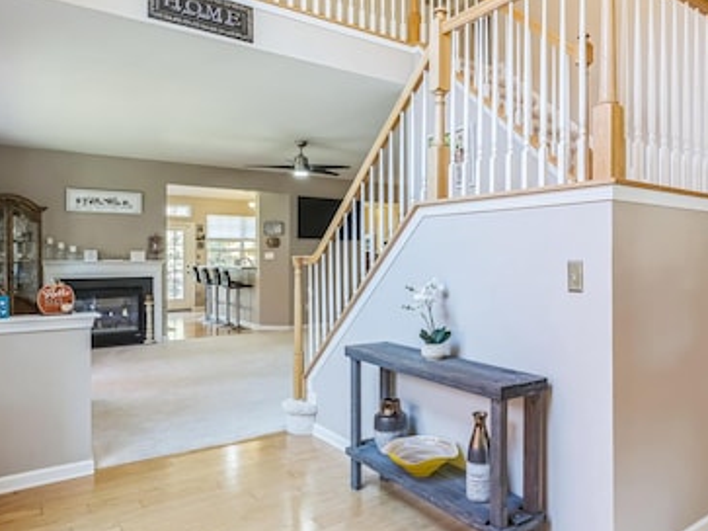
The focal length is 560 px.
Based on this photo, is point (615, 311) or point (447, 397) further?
point (447, 397)

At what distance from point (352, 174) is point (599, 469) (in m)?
7.65

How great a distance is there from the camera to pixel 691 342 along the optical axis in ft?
7.31

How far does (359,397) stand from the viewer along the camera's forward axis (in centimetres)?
307

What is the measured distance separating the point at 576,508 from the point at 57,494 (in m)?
2.66

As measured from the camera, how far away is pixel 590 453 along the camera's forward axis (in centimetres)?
202

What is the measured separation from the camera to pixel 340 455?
11.9 ft

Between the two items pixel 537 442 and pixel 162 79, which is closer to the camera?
pixel 537 442

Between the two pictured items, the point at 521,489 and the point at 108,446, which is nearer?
the point at 521,489

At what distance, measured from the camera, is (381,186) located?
358cm

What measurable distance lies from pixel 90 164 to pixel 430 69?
21.1ft

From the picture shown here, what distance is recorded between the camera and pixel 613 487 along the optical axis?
1.95m

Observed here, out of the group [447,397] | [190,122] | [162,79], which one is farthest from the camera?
[190,122]

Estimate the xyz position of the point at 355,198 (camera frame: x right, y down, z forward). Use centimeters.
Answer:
(4, -45, 378)

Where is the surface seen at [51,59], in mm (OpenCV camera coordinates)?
(-2093, -1471, 4424)

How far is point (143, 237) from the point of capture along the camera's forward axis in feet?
28.2

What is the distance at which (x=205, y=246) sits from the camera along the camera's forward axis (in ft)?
41.4

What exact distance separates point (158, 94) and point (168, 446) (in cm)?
298

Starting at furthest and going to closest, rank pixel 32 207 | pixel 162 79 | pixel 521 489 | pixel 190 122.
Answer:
pixel 32 207 → pixel 190 122 → pixel 162 79 → pixel 521 489

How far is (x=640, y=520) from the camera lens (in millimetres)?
2036

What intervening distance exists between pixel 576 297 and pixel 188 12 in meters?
3.11

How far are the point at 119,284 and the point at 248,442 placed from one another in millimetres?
5039

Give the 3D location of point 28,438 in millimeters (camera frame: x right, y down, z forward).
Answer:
(-1713, 930, 3435)
